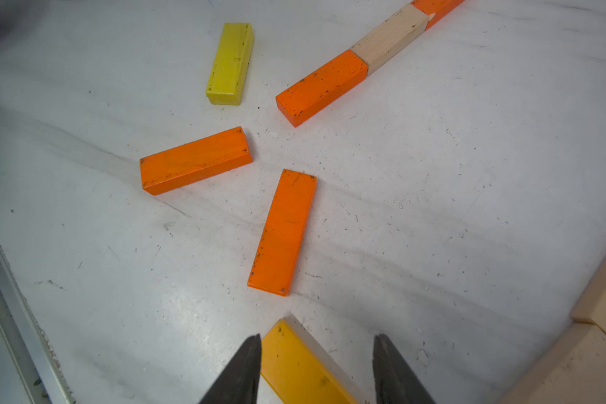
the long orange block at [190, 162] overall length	8.7cm
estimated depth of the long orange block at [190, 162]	19.5cm
